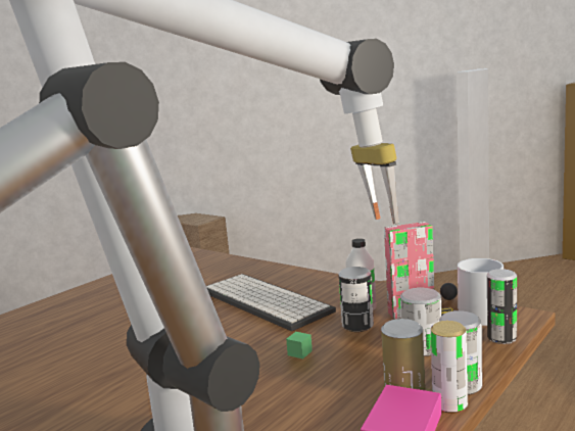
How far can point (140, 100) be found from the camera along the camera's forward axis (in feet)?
1.84

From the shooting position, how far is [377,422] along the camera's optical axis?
846 mm

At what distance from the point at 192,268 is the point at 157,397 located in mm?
289

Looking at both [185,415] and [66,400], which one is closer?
[185,415]

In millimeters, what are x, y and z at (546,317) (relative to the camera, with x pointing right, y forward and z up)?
(532, 1204, -208)

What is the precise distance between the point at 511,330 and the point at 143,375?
69.3cm

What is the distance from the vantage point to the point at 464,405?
0.91 m

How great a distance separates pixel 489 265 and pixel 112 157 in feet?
2.99

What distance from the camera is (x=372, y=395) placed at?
980 millimetres

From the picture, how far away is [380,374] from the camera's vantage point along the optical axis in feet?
3.43

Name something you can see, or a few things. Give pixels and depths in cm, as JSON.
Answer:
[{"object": "keyboard", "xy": [270, 301], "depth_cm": 137.2}, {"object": "box", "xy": [408, 261], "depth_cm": 123.3}, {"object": "can", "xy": [501, 306], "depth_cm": 108.7}, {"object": "cube", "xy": [299, 344], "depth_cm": 112.1}]

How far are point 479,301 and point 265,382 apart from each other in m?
0.46

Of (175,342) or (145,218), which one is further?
(175,342)

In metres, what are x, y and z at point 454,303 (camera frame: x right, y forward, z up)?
(0.372, 1.309, -0.196)

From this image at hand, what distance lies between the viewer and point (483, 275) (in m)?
1.17

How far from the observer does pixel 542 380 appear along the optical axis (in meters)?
2.61

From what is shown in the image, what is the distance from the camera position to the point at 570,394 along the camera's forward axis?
2.48 metres
